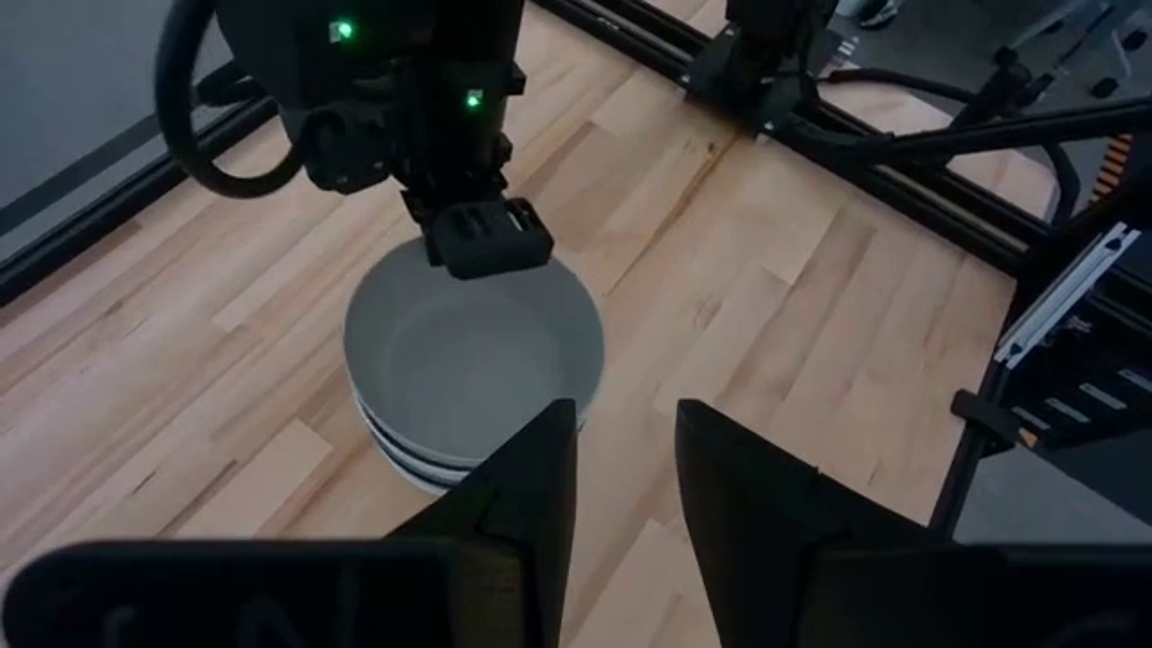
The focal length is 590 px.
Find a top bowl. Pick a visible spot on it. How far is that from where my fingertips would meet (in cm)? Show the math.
Where the fingertips would meet: at (634, 431), depth ≈ 11.0 cm
Top bowl: at (472, 351), depth ≈ 41.1 cm
Ahead = object depth - fingertip depth = 41.1 - 11.0 = 30.1 cm
Right of the fingertips ≈ -8.6 cm
Down from the fingertips ≈ -0.3 cm
Distance = √(ahead² + right² + down²) = √(30.1² + (-8.6)² + (-0.3)²) = 31.3 cm
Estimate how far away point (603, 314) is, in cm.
54.0
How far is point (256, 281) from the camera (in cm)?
51.0
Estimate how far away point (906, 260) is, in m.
0.62
